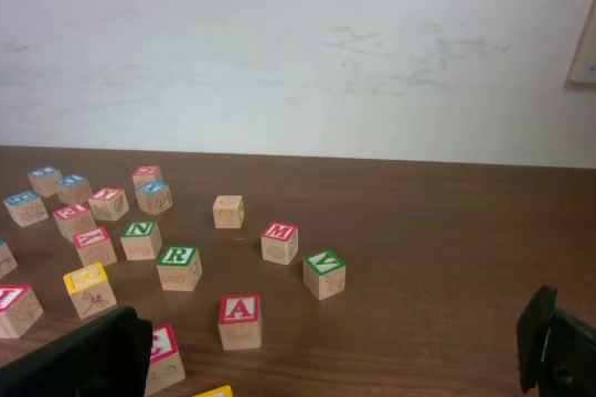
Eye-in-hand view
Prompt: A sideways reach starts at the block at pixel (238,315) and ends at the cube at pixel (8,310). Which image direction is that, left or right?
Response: Left

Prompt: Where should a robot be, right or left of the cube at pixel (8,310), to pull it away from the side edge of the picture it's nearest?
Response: Right

